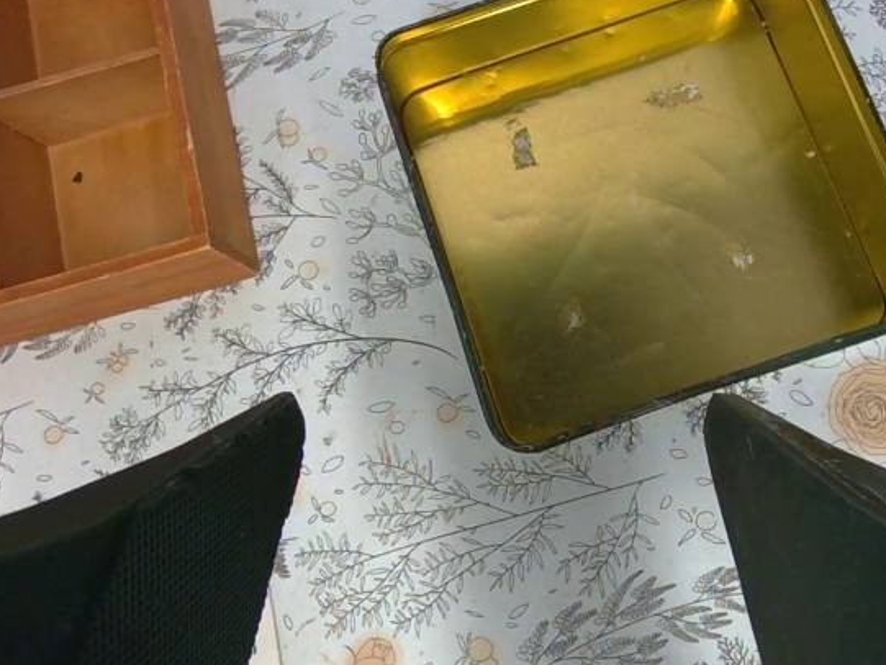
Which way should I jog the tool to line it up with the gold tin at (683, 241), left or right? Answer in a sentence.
That's right.

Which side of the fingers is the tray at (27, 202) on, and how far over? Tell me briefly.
Close to 8.2 inches left.

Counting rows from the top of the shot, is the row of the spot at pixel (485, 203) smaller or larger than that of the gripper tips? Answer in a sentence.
The row number is smaller for the spot at pixel (485, 203).

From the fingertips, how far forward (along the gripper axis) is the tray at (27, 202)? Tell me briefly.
Still 6.1 inches.

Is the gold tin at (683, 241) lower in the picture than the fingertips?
No.

